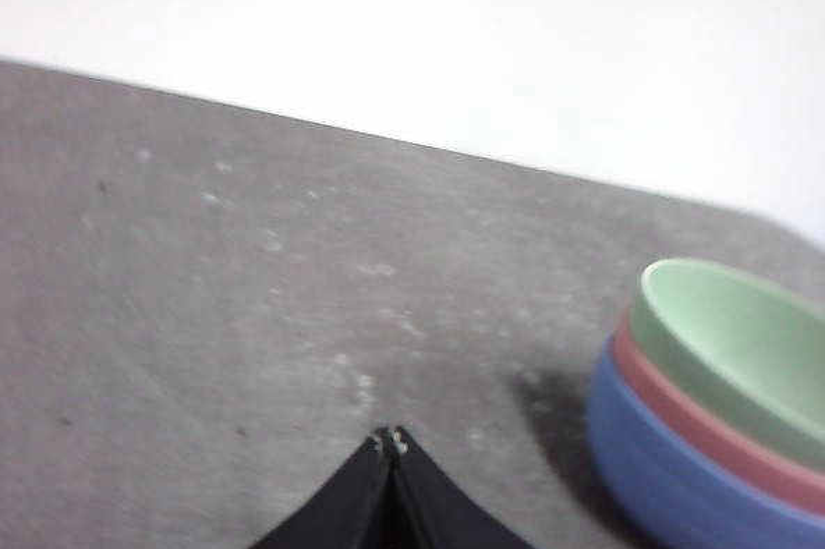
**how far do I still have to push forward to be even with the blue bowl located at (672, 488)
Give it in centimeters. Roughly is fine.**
around 11 centimeters

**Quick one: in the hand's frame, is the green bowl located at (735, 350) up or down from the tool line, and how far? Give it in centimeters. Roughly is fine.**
down: 7 centimeters

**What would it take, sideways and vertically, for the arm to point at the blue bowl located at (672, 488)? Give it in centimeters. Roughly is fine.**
right: 12 centimeters, down: 9 centimeters

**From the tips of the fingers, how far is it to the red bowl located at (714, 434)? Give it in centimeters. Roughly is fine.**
around 18 centimeters

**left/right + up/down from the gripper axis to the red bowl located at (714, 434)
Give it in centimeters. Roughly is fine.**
right: 13 centimeters, down: 6 centimeters

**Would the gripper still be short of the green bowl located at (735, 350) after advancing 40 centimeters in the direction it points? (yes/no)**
no

